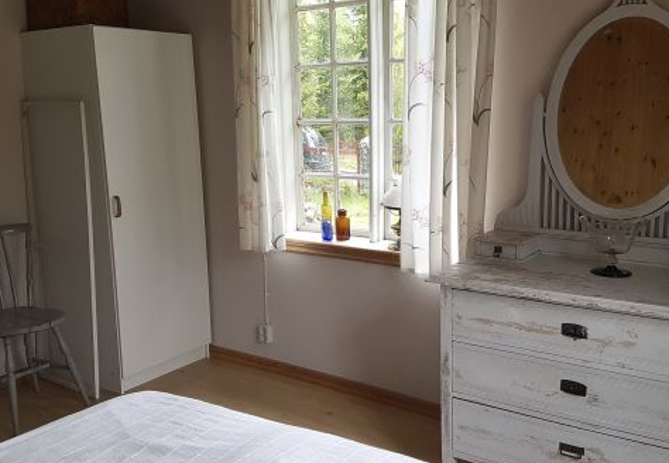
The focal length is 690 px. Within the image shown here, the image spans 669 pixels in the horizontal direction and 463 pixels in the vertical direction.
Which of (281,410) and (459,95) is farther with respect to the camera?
(281,410)

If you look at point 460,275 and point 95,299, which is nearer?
point 460,275

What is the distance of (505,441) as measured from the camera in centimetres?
225

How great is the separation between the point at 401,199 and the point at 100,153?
1373 millimetres

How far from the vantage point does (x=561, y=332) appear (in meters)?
2.08

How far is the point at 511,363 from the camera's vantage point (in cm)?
220

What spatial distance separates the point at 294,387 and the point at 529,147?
5.39 feet

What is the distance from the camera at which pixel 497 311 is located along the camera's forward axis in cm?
219

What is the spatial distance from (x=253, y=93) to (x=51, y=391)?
177 cm

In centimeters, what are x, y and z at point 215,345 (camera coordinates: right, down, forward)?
(-65, 62, 378)

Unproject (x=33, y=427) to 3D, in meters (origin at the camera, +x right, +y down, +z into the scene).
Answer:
(-1.31, 0.85, 3.03)

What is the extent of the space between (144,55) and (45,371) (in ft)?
5.49

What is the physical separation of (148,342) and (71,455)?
201 cm

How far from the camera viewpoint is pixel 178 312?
355 centimetres

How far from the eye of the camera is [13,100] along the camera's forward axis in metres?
3.33

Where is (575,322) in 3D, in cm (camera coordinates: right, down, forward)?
(72, 27, 205)

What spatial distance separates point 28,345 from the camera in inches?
137

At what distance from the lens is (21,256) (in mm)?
3424

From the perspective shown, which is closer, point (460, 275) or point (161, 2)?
point (460, 275)

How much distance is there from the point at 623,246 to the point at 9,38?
9.49 ft

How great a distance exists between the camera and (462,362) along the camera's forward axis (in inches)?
90.5
